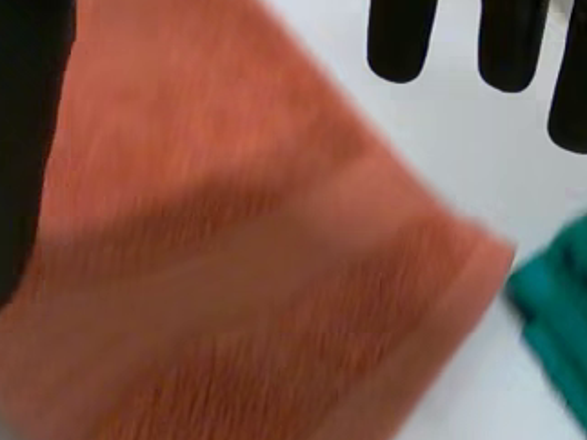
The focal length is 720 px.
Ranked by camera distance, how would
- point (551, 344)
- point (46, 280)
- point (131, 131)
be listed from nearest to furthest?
point (46, 280), point (131, 131), point (551, 344)

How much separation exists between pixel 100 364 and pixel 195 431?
0.090ft

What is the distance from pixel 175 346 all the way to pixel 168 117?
85mm

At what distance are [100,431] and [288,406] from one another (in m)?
0.05

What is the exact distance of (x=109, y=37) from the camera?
0.822ft

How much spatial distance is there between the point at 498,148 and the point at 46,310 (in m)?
0.27

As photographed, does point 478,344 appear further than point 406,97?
No

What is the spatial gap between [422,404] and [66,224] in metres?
0.12

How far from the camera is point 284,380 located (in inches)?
7.69

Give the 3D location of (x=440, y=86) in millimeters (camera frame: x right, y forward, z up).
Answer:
(77, 376, 69)

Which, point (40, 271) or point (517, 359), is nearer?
point (40, 271)

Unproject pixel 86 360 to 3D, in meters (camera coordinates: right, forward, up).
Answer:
(-0.046, 0.165, -0.032)

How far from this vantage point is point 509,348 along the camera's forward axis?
26.8cm

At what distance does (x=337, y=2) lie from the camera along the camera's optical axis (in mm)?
366

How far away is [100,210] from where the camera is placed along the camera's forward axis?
19.4 cm

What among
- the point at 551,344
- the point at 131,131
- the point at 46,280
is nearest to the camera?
the point at 46,280

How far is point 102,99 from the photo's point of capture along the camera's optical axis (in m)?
0.23

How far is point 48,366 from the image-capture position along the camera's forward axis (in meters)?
0.17

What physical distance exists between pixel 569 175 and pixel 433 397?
226 millimetres

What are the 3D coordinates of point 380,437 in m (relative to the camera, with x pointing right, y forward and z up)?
(0.025, 0.203, -0.064)

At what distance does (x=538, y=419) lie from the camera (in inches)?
9.88

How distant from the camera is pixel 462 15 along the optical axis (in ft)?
1.51

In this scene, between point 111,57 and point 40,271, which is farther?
point 111,57
